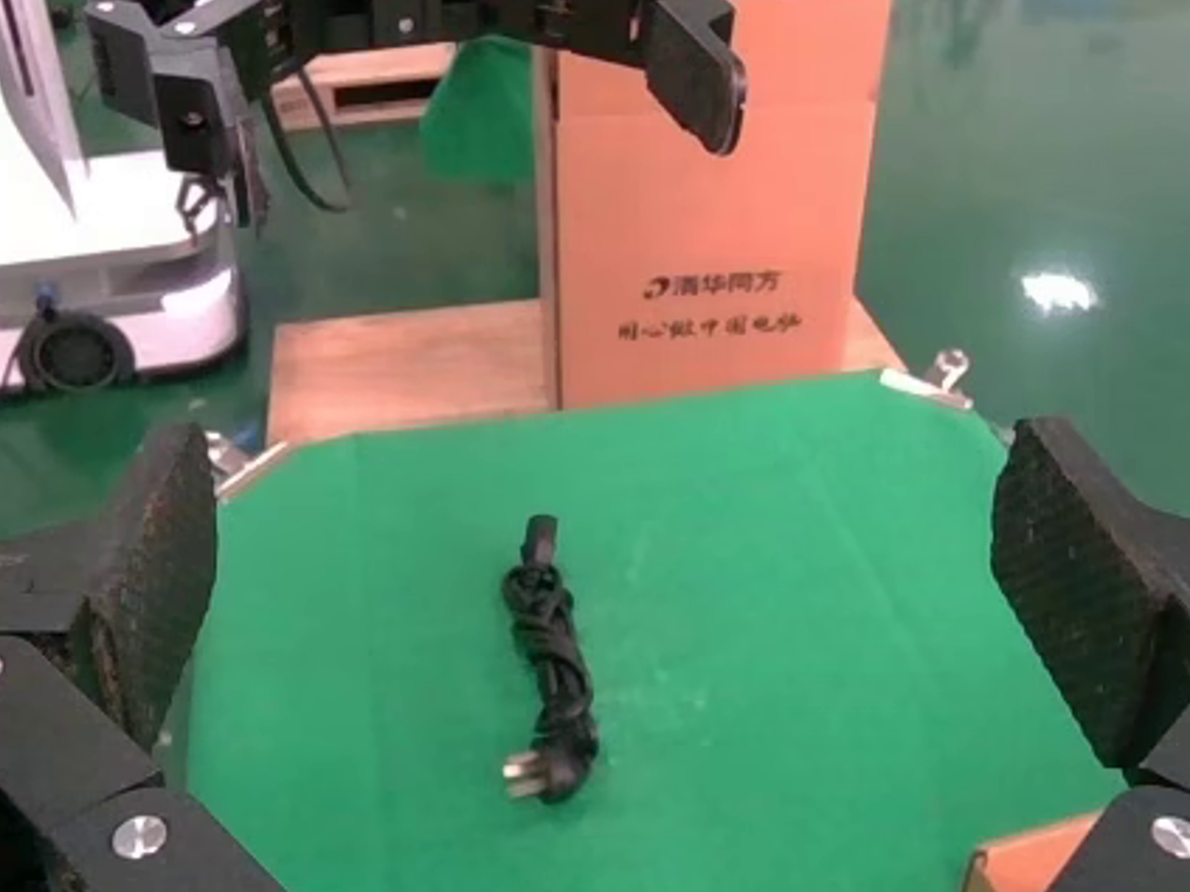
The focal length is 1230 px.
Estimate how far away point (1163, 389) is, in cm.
194.6
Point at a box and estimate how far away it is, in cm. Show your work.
Position in the image: (696, 243)
Edge pixels: (546, 173), (871, 156)
Size in the image = √((871 - 546)² + (173 - 156)²) = 325 px
Physical size ≈ 40.6 cm
Distance = focal length · physical size / size in the image = 1230 · 40.6 / 325 = 153.7 cm
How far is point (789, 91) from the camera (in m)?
1.462
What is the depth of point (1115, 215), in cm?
240.5
